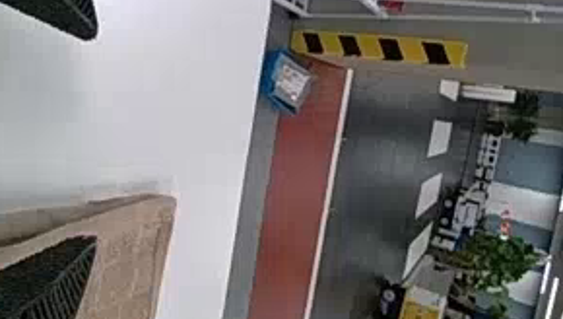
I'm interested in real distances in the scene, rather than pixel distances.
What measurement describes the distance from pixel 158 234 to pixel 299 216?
242.1 centimetres

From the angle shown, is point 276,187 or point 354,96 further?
point 354,96

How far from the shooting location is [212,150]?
356mm

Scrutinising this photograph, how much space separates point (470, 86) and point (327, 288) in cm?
609.7

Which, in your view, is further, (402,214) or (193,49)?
(402,214)

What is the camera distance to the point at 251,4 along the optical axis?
358 mm

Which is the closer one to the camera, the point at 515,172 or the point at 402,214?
the point at 402,214

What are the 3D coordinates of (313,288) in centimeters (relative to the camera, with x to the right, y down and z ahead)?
(22.9, 94.1, 314.3)

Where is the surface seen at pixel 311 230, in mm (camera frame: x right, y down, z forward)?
(200, 478, 2905)

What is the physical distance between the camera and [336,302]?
3734 mm

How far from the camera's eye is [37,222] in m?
0.22

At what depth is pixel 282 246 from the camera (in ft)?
8.40

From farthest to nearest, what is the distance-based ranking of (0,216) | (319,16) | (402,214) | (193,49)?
(402,214)
(319,16)
(193,49)
(0,216)

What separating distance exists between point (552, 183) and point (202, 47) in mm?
14653

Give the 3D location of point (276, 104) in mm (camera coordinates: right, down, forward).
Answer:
(-25, -264, 1993)

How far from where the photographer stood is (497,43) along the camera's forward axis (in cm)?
161.4

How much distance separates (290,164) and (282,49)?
2.493 ft

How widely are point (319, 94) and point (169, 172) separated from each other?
229.2cm

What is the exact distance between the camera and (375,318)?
5.21m

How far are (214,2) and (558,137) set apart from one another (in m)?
14.58

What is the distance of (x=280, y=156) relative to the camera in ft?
7.53

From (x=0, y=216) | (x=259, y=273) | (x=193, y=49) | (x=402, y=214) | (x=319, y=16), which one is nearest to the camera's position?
(x=0, y=216)

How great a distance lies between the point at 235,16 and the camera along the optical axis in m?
0.34
